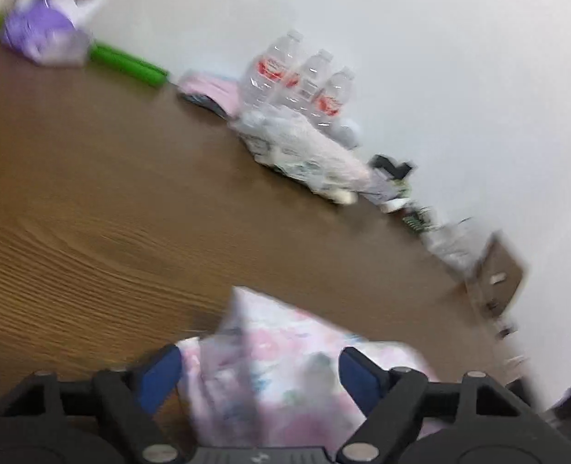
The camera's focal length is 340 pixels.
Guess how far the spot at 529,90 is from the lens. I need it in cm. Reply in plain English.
I'd estimate 77.3 cm.
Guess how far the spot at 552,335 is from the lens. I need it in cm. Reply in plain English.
I'd estimate 107.0 cm.
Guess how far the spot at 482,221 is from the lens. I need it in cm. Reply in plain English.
I'd estimate 101.7 cm.
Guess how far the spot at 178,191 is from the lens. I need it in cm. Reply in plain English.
I'd estimate 29.1 cm.
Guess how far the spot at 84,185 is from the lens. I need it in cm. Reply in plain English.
I'd estimate 21.6 cm.
